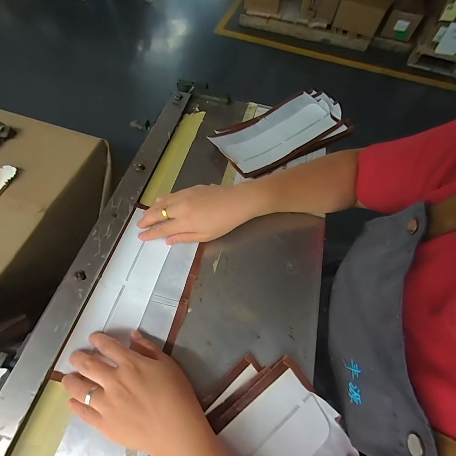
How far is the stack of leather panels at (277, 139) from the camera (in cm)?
45.0
